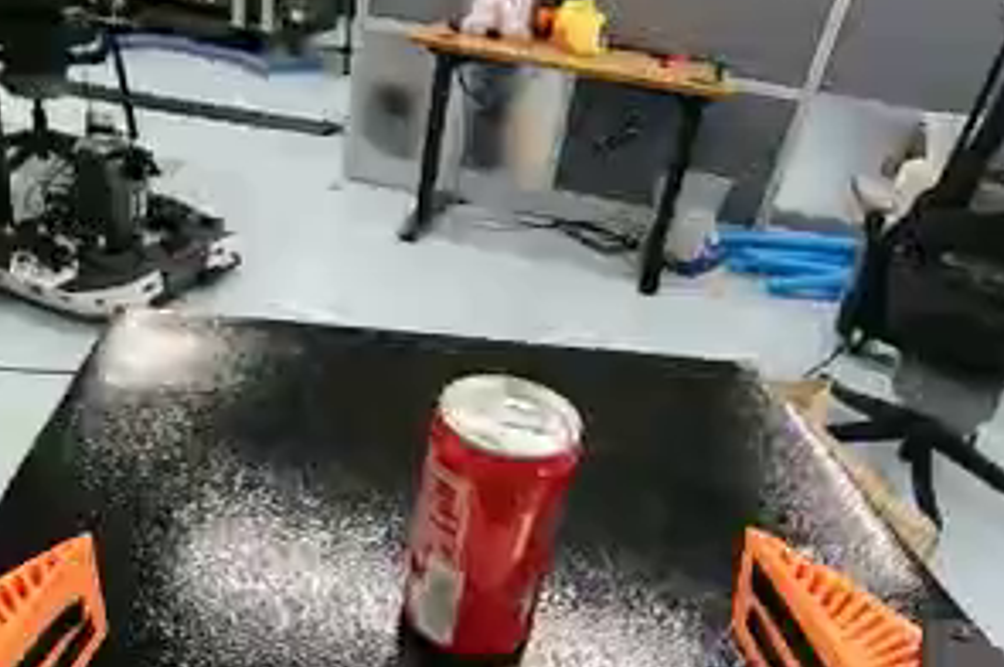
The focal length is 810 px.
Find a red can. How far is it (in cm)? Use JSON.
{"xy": [502, 457], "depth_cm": 29.8}
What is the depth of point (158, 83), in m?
4.561
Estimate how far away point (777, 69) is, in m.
2.827
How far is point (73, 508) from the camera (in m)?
0.390
